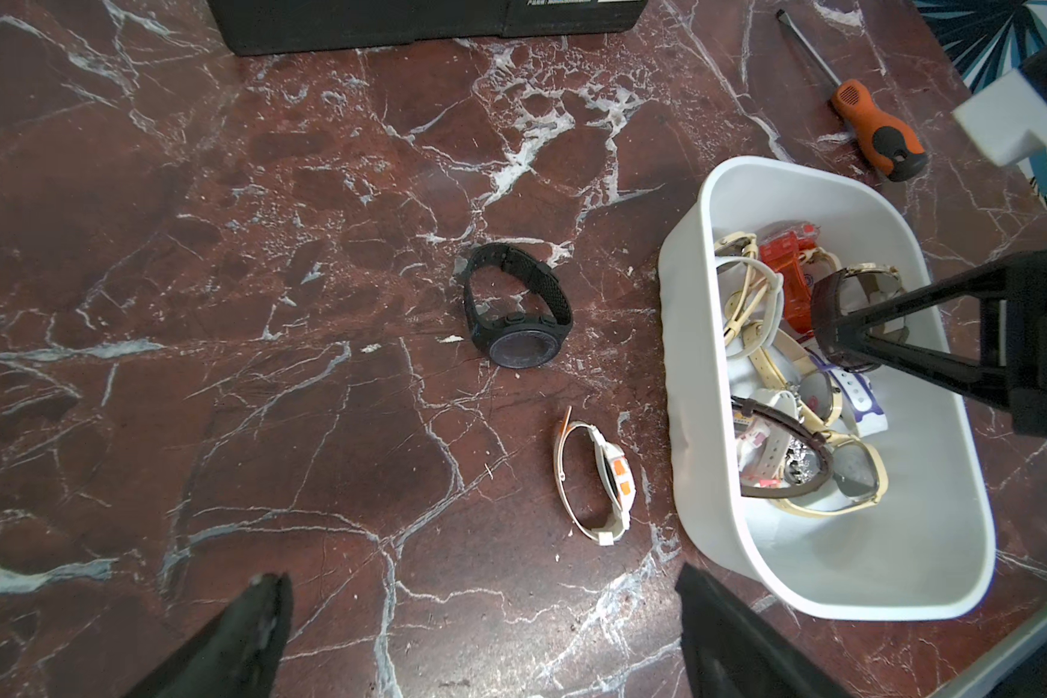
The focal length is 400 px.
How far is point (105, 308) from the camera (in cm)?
22.1
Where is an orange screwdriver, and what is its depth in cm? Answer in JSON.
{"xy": [887, 139], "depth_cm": 35.8}
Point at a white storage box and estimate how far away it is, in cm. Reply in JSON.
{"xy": [899, 560], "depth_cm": 23.2}
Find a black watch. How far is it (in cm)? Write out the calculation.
Pixel: (518, 339)
Endpoints: (502, 243), (530, 366)
Span in pixels = sqrt((530 - 502)^2 + (366 - 243)^2) = 126 px
Actual span: about 7.8 cm
Distance = focal length * actual span / span in pixels = 400 * 7.8 / 126 = 24.8 cm
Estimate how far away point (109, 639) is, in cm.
18.7
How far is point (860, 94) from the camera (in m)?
0.369
